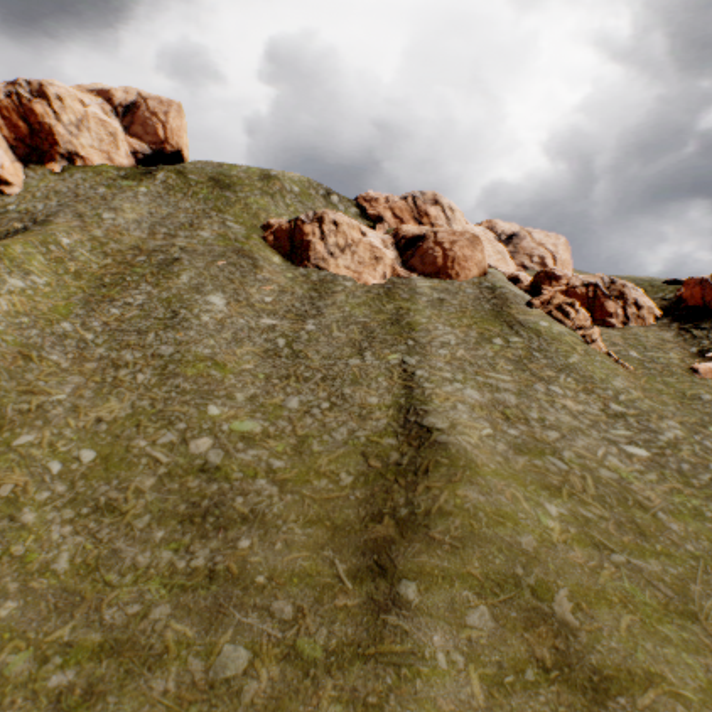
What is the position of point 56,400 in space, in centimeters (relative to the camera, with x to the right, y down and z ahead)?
(-1744, 250, 3257)

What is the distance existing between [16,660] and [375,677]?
12.2 meters

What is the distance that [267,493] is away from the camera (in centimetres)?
2693

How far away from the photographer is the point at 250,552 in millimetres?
23568

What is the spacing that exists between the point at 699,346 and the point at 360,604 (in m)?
41.0

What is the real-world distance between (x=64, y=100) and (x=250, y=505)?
65.7 meters

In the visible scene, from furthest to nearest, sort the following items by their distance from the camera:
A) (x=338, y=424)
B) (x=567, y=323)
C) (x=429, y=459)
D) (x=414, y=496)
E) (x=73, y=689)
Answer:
1. (x=567, y=323)
2. (x=338, y=424)
3. (x=429, y=459)
4. (x=414, y=496)
5. (x=73, y=689)

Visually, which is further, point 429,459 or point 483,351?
point 483,351

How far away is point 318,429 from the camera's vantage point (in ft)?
104

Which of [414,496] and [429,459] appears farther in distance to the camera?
[429,459]

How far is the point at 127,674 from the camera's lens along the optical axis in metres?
19.0

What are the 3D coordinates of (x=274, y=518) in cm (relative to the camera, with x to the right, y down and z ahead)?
(-367, 733, 2533)

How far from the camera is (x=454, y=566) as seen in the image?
2202 centimetres

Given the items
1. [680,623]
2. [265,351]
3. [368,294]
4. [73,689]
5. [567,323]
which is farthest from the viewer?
[368,294]

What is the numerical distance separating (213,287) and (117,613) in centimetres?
3033

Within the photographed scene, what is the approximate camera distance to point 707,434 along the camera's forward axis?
109 ft

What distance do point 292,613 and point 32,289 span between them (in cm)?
3341

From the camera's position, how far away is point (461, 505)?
24610 millimetres

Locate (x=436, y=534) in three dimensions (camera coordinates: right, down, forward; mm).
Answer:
(3480, 7557, 23583)

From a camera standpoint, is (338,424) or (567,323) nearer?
(338,424)

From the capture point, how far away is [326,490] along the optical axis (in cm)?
2702

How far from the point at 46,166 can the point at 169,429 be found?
52.6m

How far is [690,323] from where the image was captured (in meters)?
51.0
